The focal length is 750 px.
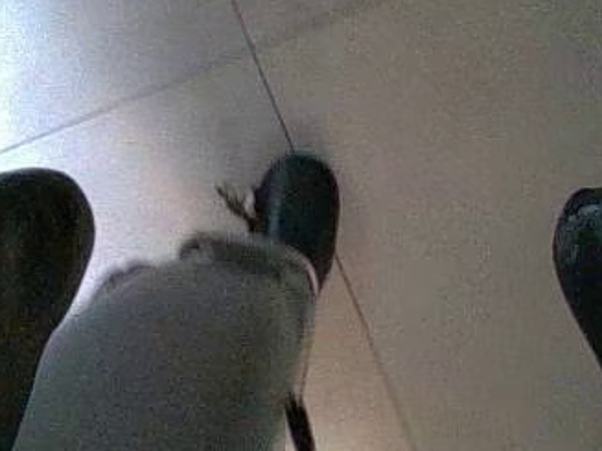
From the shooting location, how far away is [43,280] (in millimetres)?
88

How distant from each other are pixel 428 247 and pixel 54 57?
352 millimetres

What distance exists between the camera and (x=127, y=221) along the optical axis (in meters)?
0.62

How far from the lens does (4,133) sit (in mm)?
612

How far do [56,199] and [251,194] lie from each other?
53.4cm

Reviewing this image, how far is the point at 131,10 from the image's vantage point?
1.983ft

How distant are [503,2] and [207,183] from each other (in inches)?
11.27

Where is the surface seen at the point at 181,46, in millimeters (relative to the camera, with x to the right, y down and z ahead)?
(-100, -149, 609)

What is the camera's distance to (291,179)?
598 millimetres

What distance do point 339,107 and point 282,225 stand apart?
4.46 inches

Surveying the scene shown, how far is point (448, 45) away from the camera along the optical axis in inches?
24.07

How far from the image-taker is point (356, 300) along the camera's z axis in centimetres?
64.3

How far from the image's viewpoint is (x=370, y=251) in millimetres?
637

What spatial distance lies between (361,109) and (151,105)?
0.575ft

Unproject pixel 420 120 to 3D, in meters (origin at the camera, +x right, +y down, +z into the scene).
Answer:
(0.099, -0.088, 0.621)

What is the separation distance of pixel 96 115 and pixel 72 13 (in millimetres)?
87

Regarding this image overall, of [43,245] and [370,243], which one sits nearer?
[43,245]

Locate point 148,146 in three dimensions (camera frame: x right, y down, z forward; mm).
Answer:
(-129, -67, 618)

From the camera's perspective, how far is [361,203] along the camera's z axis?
63.0 cm
